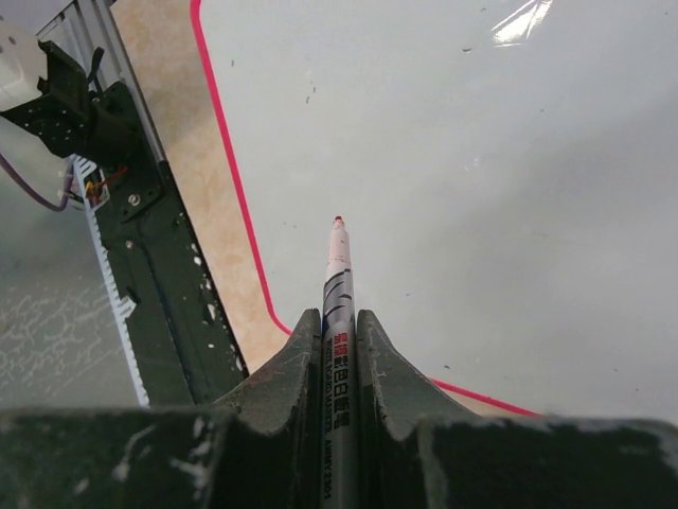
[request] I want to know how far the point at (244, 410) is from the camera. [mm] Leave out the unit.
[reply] 69
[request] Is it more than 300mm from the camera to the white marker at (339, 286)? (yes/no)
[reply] No.
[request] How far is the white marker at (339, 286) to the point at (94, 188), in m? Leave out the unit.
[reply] 0.551
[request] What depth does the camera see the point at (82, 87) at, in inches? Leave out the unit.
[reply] 19.6
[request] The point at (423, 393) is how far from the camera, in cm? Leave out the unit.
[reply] 8.2
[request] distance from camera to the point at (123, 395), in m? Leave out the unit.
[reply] 0.502
